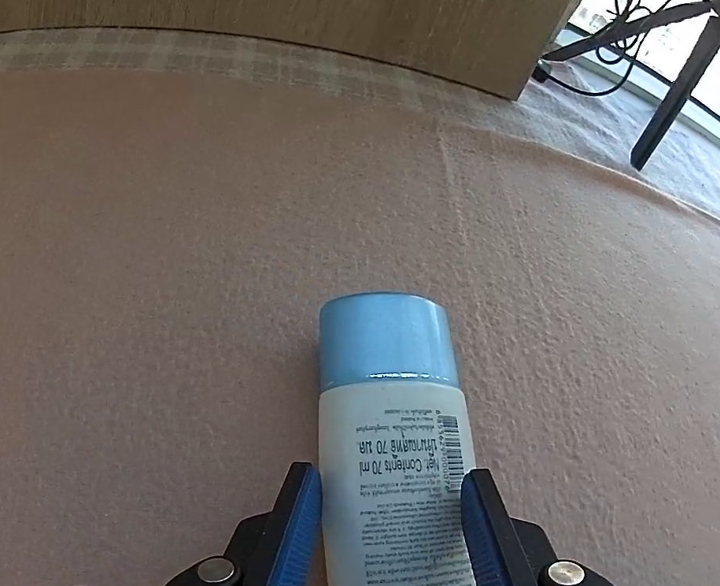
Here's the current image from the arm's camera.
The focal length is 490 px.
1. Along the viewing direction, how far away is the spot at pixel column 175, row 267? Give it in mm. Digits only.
161
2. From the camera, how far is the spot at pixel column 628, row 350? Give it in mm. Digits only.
209
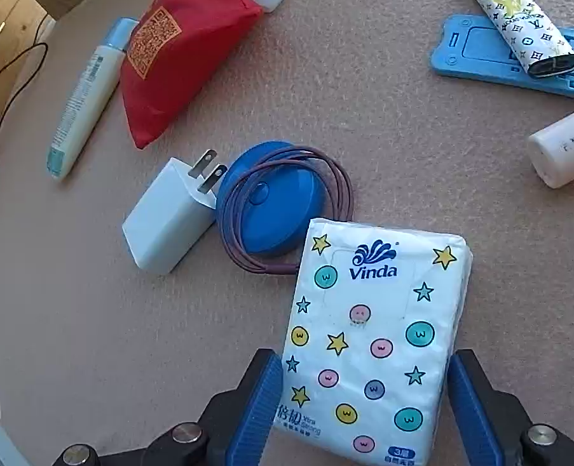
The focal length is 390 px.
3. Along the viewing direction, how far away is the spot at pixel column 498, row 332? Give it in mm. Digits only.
115
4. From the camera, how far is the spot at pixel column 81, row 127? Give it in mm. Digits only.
278
